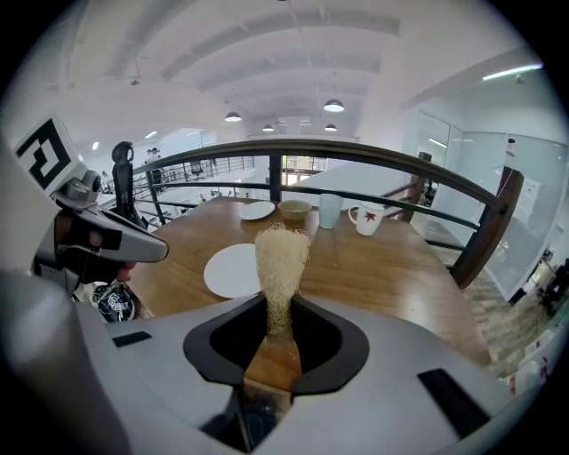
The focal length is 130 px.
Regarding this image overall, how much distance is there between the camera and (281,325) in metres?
0.096

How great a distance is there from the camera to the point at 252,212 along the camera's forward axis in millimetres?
517

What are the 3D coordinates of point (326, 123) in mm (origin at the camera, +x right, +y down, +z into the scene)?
(1417, -3531, 3725)

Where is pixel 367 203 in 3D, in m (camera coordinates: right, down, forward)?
(0.277, -0.085, 0.403)

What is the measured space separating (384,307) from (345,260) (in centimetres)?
13.5

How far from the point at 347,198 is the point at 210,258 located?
0.623 m

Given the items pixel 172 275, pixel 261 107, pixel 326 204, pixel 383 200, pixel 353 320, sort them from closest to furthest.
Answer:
pixel 353 320 < pixel 172 275 < pixel 326 204 < pixel 383 200 < pixel 261 107

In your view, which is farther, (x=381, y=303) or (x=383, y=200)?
(x=383, y=200)

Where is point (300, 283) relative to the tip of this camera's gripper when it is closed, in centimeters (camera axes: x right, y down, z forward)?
(4.0, 5.4, 14.8)

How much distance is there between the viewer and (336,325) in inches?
2.24

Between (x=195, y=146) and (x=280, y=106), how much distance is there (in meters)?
3.043

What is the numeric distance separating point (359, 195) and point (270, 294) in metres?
0.659

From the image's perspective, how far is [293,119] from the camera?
3.854 metres

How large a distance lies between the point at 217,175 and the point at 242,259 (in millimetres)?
4417

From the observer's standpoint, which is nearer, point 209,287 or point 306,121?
point 209,287

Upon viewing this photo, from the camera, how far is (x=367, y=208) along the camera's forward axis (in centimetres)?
35.9

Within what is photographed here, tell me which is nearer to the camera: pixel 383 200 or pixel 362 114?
pixel 383 200

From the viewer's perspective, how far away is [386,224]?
46.5 cm

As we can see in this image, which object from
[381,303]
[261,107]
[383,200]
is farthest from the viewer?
[261,107]

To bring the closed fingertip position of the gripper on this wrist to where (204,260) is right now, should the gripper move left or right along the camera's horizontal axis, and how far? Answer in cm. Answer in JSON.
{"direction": "left", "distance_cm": 18.8}

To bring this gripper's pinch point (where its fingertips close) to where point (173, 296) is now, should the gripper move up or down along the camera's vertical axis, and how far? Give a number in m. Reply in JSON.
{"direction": "down", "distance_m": 0.080}

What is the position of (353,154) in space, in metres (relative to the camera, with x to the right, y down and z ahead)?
(0.296, -0.320, 0.499)

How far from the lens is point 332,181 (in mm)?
1832

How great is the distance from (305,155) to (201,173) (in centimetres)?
426.0

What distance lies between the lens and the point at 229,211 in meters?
0.544

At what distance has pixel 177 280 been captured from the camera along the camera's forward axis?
0.785 ft

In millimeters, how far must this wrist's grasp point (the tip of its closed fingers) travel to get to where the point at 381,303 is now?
232
